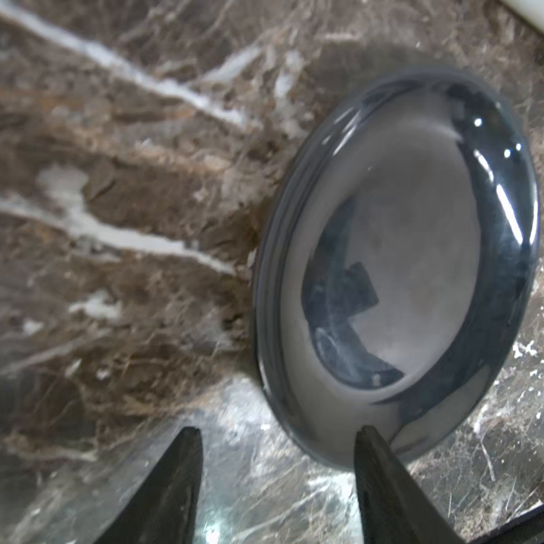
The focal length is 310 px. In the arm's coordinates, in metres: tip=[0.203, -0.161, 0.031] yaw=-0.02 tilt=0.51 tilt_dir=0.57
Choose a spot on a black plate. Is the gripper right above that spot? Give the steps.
Black plate: at (396, 263)
Spot straight below the gripper: (244, 401)
Error right in the image ≈ 0.065 m
Error up in the image ≈ 0.046 m
Image right, in the arm's axes = (cos(yaw), sin(yaw)) = (cos(-0.02), sin(-0.02)) = (1.000, -0.020)
Image up, in the arm's axes = (-sin(yaw), cos(yaw)) = (0.020, 1.000)
Move = error right × image right + error up × image up = 0.065 × (1.000, -0.020) + 0.046 × (0.020, 1.000) = (0.066, 0.045) m
New position = tip + move = (0.203, -0.161) + (0.066, 0.045) = (0.269, -0.116) m
Distance to move = √(0.066² + 0.045²) = 0.080 m
Lined up (within 0.02 m)? 0.080 ≥ 0.02, so no
